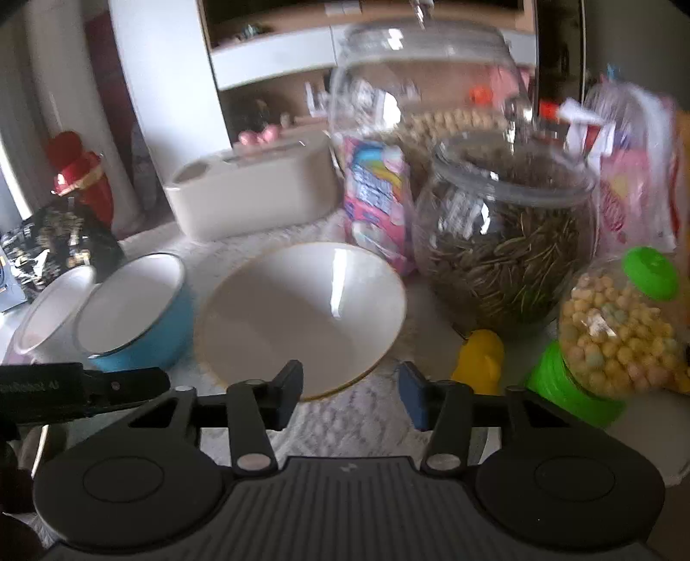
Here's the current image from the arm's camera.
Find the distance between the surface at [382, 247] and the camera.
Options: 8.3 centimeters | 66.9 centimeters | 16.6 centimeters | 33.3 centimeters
33.3 centimeters
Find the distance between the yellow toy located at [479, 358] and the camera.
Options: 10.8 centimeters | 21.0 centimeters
21.0 centimeters
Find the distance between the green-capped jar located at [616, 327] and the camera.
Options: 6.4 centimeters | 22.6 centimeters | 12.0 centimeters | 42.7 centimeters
12.0 centimeters
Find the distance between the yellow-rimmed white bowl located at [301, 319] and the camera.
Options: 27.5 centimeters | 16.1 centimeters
27.5 centimeters
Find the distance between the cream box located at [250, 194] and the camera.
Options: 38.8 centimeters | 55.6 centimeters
38.8 centimeters
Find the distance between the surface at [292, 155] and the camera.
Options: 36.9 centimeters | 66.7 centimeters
36.9 centimeters
